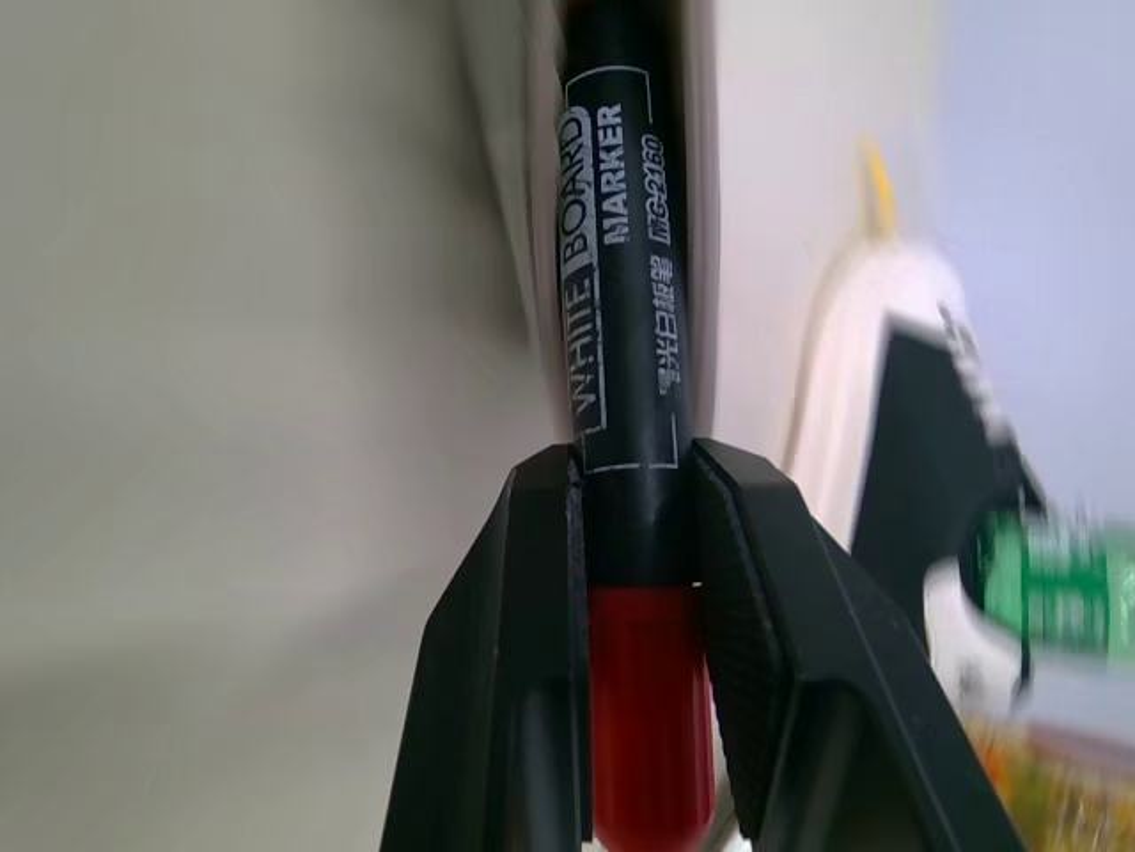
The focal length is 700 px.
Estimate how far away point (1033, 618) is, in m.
0.289
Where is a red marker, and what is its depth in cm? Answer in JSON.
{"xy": [619, 355], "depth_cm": 9.2}
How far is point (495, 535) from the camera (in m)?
0.075
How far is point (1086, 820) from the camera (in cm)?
37.5
